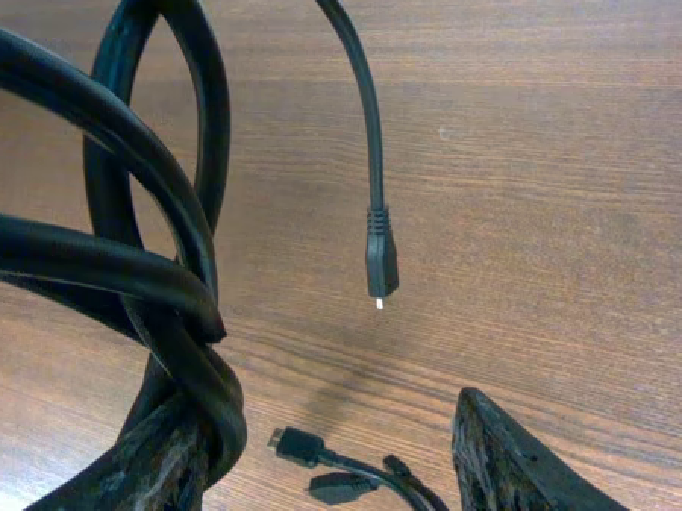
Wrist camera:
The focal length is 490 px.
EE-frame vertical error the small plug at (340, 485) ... 0.201 m down
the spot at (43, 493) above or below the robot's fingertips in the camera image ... below
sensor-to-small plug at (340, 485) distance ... 0.309 m
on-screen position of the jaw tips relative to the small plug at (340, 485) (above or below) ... above
